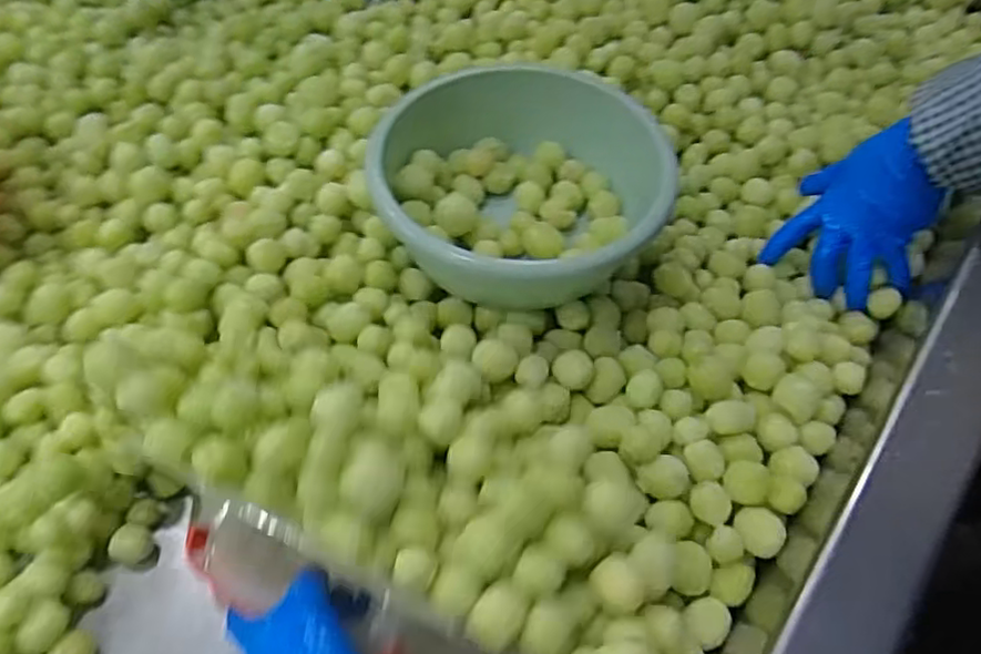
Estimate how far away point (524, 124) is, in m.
0.553
